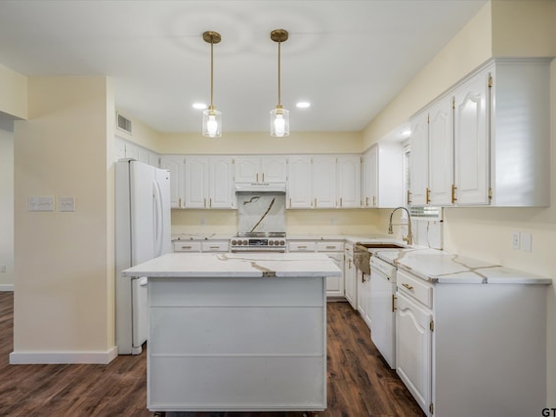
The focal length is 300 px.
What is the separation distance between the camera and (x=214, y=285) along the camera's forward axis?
1915 mm

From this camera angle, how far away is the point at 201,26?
204 centimetres

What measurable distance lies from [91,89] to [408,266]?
313cm

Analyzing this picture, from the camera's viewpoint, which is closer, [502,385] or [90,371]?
[502,385]

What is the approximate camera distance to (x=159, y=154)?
4801 millimetres

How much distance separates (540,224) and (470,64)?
110 cm

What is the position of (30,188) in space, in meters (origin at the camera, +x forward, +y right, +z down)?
(2.76, -2.28, -0.18)

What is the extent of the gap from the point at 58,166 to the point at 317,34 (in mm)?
2533

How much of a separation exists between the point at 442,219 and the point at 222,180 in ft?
10.3

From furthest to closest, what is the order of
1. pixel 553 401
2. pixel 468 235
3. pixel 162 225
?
pixel 162 225
pixel 468 235
pixel 553 401

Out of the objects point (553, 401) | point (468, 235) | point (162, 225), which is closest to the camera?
point (553, 401)

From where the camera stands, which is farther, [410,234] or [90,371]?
[410,234]

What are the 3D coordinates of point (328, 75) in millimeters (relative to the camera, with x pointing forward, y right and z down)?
(2801, 471, -1233)

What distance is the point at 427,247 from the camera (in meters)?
3.16

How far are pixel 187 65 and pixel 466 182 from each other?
2367mm

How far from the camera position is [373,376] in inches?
97.4

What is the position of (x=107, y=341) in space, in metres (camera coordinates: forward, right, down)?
(2.76, -1.56, 1.22)

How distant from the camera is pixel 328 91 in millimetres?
3172

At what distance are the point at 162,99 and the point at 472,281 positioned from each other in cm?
332

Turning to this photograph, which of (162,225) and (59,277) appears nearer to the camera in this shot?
(59,277)

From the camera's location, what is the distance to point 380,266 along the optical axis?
273 cm

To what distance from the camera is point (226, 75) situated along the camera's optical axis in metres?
2.78

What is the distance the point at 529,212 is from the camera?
1.92 m
